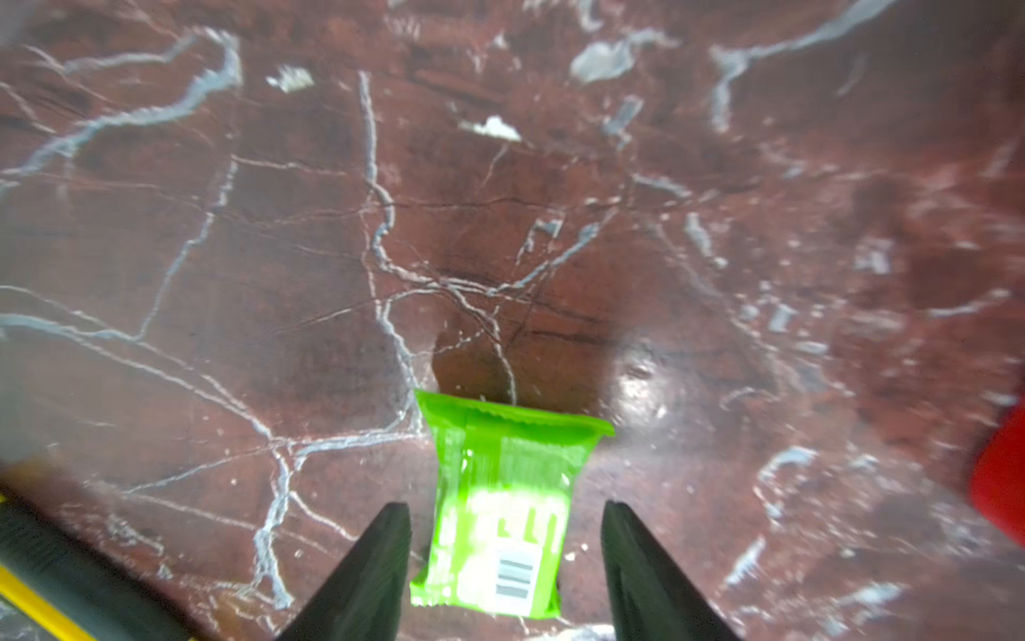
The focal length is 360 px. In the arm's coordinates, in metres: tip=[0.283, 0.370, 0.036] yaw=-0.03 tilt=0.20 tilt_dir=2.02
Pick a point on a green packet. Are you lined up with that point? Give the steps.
Green packet: pixel (514, 455)
Going straight down, the gripper lands at: (508, 497)
Gap right in the picture ≈ 0.002 m
Gap up in the picture ≈ 0.013 m
Picture right, in the arm's axes = (cos(yaw), sin(yaw)) = (cos(-0.03), sin(-0.03)) = (1.000, -0.030)
Picture up, in the arm's axes = (-sin(yaw), cos(yaw)) = (0.030, 1.000)
Move = gap right · picture right + gap up · picture up = 0.002 · (1.000, -0.030) + 0.013 · (0.030, 1.000) = (0.002, 0.013) m
New position = tip + move = (0.283, 0.370) + (0.002, 0.013) = (0.285, 0.383) m
Length of the move = √(0.002² + 0.013²) = 0.013 m
Lined up (within 0.02 m)? 0.013 < 0.02, so yes
